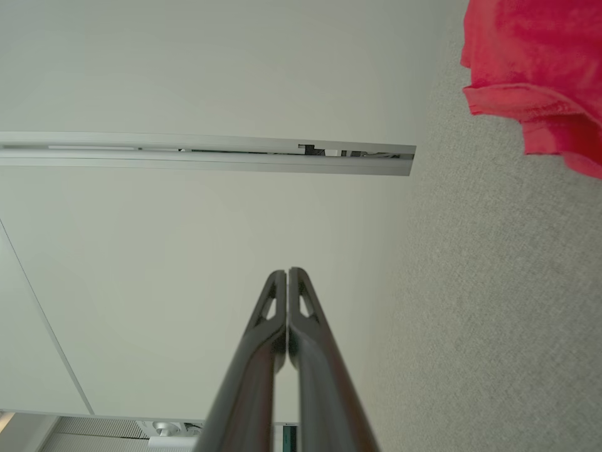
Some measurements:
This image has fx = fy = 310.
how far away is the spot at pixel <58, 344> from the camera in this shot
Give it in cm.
Depth: 87.4cm.

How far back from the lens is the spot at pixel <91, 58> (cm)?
It's roughly 57.5cm from the lens.

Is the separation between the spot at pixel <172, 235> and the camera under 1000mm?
Yes.

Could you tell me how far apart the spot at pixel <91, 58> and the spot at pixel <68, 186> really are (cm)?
It's about 30.0cm.

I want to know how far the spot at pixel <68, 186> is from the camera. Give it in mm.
The camera is 704mm from the spot at pixel <68, 186>.

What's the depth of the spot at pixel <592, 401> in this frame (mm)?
About 136mm from the camera.

